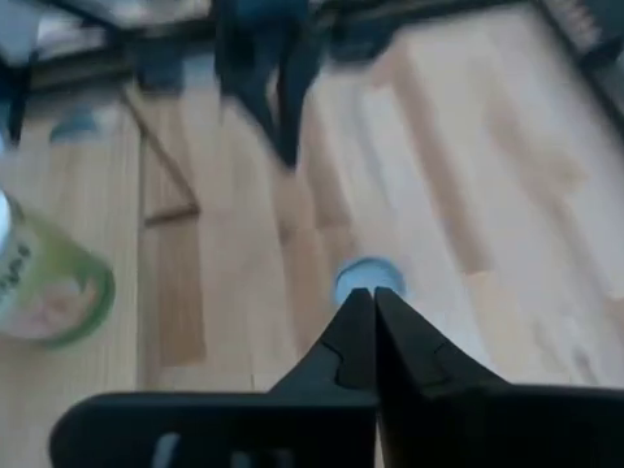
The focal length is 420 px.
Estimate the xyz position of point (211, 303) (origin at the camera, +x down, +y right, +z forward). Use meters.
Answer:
(0.072, -0.104, 0.441)

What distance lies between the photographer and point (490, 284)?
16.40 inches

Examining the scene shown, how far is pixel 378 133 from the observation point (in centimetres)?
51.8

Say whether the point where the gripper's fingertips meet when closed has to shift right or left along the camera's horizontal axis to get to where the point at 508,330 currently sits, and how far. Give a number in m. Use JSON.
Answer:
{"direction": "right", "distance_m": 0.174}

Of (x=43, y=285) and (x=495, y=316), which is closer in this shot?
(x=43, y=285)

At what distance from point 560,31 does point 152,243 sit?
1.918 ft

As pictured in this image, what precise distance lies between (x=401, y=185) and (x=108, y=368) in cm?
34.3

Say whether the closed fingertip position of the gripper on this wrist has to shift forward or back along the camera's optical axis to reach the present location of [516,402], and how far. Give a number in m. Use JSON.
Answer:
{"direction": "back", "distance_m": 0.071}

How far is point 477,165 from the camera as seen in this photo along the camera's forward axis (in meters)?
0.481

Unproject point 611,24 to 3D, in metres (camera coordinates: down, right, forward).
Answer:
(-0.263, 0.375, 0.516)

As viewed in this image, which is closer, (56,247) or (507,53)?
(56,247)

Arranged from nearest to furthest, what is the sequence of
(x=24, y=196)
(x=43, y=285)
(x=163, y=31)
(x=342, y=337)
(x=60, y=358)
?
(x=342, y=337) < (x=43, y=285) < (x=60, y=358) < (x=24, y=196) < (x=163, y=31)

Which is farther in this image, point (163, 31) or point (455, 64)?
point (163, 31)

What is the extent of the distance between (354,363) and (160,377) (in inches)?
15.62

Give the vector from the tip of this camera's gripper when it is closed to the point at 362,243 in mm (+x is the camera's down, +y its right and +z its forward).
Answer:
(-9, 40, 344)

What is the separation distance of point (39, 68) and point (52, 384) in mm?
532

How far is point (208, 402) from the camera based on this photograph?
3.5 centimetres

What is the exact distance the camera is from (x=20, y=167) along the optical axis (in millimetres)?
355

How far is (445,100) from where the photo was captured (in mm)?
530

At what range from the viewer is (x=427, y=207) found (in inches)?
18.27

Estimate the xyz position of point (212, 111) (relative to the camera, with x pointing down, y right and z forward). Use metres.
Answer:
(-0.163, -0.131, 0.564)

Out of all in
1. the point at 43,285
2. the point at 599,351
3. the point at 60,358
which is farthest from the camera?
the point at 599,351

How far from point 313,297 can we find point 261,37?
0.246m

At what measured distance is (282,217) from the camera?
479 mm

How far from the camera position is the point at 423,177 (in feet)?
1.582

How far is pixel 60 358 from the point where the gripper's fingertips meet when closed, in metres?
0.252

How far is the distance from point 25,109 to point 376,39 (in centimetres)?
51.2
